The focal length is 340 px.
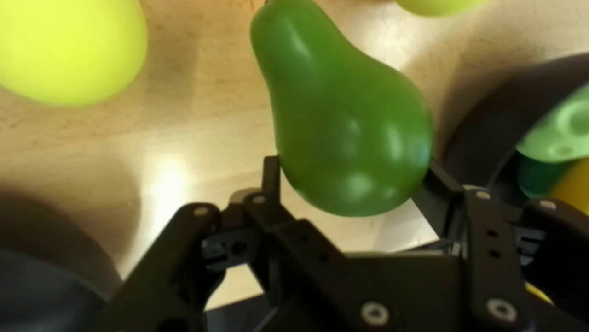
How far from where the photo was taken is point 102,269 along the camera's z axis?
17.3 cm

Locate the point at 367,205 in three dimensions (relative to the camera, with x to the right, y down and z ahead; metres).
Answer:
(0.028, 0.015, 0.131)

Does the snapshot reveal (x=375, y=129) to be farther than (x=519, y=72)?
No

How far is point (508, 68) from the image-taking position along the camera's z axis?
0.754 feet

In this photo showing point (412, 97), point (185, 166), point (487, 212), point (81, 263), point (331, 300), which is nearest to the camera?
point (331, 300)

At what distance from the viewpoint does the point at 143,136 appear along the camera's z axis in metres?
0.185

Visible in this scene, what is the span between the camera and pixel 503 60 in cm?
22.6

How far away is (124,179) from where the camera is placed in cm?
19.3

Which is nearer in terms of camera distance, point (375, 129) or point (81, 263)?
point (375, 129)

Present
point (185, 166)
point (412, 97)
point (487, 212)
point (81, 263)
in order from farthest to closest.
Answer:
1. point (185, 166)
2. point (81, 263)
3. point (412, 97)
4. point (487, 212)

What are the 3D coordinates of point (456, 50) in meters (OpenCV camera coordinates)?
(0.101, -0.074, 0.212)

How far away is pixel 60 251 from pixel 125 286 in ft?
0.320

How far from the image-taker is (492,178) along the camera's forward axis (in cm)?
20.0

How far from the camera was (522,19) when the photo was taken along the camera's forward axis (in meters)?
0.216

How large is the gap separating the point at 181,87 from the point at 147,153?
4.3 centimetres

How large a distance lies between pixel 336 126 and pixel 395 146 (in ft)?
0.073

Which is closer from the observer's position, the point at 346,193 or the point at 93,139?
the point at 346,193

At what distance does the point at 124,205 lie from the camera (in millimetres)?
201

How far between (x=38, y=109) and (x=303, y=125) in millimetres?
134

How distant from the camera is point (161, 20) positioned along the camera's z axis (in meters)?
0.162

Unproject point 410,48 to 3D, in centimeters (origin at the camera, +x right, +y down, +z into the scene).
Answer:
(6.9, -7.1, 20.3)

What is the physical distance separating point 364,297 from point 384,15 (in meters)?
0.167

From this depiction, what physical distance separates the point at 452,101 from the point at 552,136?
2.48 inches
